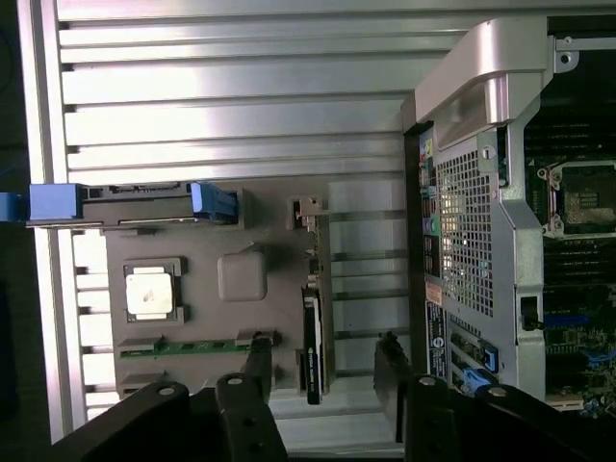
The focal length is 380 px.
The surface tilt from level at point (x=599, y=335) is 0 deg.
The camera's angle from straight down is 2 deg.
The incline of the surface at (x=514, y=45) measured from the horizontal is 4 deg.
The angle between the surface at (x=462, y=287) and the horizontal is 89 deg.
